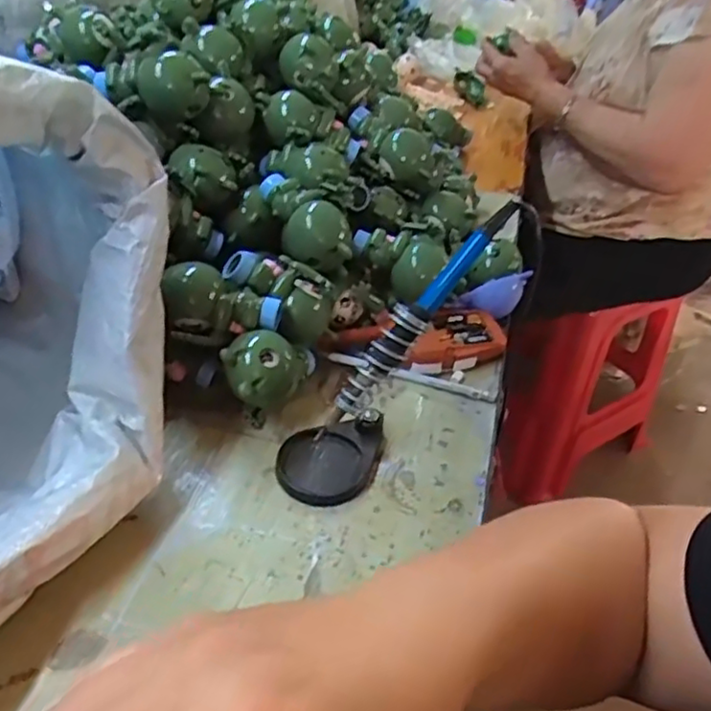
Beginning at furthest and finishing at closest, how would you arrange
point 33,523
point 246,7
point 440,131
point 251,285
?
1. point 440,131
2. point 246,7
3. point 251,285
4. point 33,523

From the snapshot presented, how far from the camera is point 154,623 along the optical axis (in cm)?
39.2

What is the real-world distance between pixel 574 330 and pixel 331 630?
1000mm

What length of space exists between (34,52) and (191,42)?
0.30 meters

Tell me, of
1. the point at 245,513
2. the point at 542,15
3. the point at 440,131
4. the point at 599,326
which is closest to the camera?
the point at 245,513

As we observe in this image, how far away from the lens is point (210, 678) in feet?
0.51

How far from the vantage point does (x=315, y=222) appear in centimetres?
55.9

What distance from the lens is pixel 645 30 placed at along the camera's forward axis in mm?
926

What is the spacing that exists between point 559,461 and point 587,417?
0.10 m

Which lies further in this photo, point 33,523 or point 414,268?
point 414,268

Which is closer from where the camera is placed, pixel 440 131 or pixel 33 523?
pixel 33 523

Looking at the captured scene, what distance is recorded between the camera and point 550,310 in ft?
3.70

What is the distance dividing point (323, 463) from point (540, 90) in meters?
0.78

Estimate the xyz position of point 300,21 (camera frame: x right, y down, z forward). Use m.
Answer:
(-0.055, -0.336, 0.676)

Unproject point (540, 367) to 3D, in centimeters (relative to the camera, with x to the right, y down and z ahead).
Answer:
(32.0, 2.1, 115.9)

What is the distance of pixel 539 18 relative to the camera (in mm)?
1636

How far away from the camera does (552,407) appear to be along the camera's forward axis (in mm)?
1229

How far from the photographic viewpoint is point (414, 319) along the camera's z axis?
1.495 ft

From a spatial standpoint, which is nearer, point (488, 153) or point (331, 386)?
point (331, 386)

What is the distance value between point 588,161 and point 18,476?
88.5 centimetres

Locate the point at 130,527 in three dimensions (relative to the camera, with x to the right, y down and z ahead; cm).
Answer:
(-14.9, 11.4, 44.5)

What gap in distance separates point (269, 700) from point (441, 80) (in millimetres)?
1304

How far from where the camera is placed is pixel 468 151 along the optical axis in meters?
1.00
